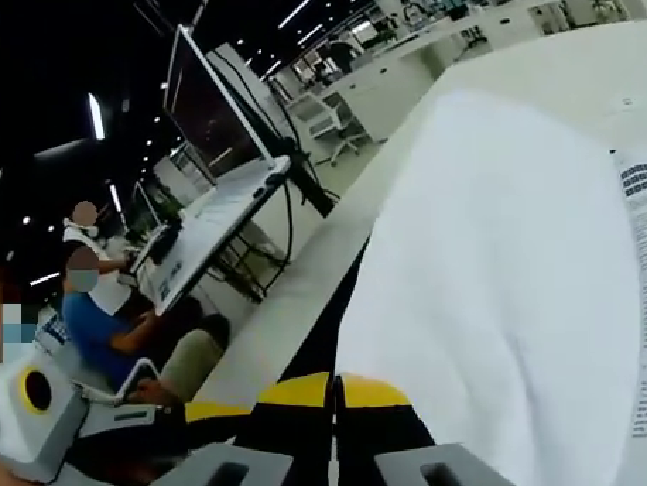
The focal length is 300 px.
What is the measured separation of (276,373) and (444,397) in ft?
0.62

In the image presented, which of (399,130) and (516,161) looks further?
(399,130)

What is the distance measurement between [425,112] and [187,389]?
892 millimetres

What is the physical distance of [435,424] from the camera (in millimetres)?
153

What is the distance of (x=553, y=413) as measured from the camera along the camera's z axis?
0.10m

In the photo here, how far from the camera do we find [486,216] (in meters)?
0.26

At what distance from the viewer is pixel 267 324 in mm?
379

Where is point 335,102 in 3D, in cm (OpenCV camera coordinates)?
(12.0, -146.4, 286.5)

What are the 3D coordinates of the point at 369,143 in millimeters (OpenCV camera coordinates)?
(482, -1055, 3010)

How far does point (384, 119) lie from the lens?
2488 millimetres

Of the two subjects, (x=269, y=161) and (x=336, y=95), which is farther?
(x=336, y=95)

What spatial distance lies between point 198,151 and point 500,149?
565mm

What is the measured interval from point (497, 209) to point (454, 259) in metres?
0.07

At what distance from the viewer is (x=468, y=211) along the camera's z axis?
0.931 feet

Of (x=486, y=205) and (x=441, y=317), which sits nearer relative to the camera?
(x=441, y=317)

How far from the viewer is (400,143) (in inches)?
21.74

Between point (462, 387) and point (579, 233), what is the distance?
146 mm

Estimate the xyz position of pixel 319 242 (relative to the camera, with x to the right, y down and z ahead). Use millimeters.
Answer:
(-5, -1, 457)

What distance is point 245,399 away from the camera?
0.29m

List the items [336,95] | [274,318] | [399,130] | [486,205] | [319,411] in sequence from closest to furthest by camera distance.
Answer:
1. [319,411]
2. [486,205]
3. [274,318]
4. [399,130]
5. [336,95]

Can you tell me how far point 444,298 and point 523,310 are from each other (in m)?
0.07

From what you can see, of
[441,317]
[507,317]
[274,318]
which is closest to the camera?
[507,317]

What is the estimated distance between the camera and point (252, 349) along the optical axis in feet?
1.18
